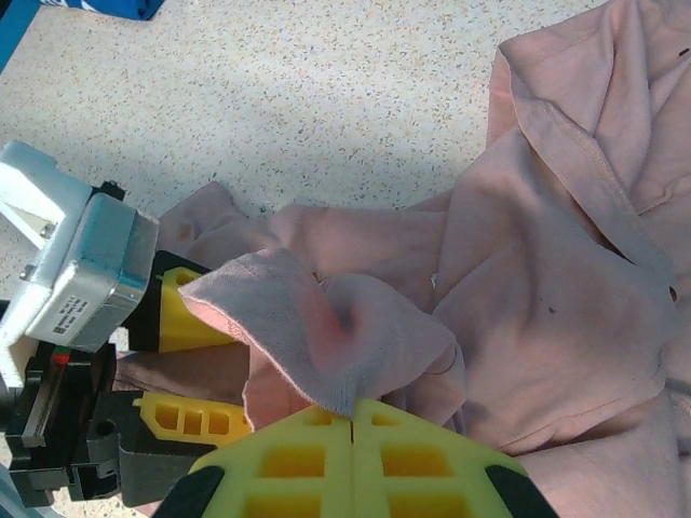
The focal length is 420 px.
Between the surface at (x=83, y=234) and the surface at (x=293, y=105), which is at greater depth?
My answer is the surface at (x=293, y=105).
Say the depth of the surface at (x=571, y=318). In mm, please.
About 210 mm from the camera.
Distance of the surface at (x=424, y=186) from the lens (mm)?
The surface at (x=424, y=186) sits about 301 mm away.
